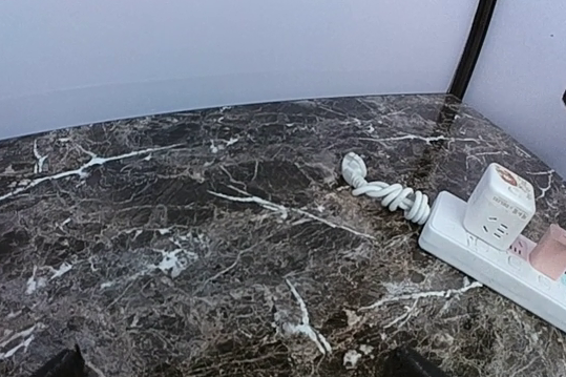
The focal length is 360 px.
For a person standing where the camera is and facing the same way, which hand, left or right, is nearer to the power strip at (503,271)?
right
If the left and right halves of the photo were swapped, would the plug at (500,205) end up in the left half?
yes
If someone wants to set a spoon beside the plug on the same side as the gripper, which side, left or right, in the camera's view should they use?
left
